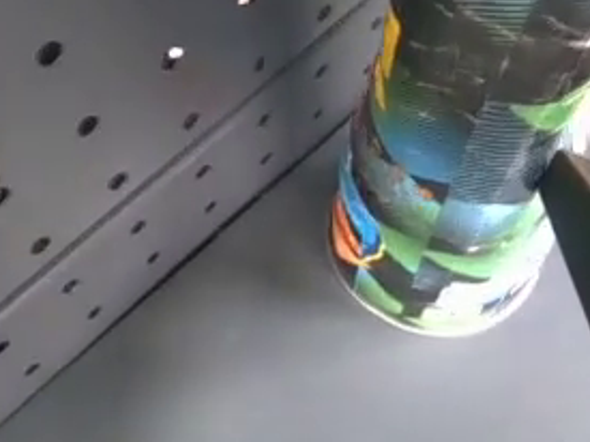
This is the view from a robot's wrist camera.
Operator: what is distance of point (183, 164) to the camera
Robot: The picture puts point (183, 164) at a depth of 190 millimeters.
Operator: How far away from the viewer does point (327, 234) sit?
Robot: From the lens, point (327, 234) is about 238 millimeters away.
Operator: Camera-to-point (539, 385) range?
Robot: From where the picture was taken, point (539, 385) is about 221 millimeters away.
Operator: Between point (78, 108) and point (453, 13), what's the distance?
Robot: distance from point (78, 108) to point (453, 13) is roughly 78 millimeters
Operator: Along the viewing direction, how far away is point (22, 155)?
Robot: The z-distance from the camera to point (22, 155) is 140 millimeters.
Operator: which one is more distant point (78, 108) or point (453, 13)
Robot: Of point (78, 108) and point (453, 13), the camera is farther from point (78, 108).
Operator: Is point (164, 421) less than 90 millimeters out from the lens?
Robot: no
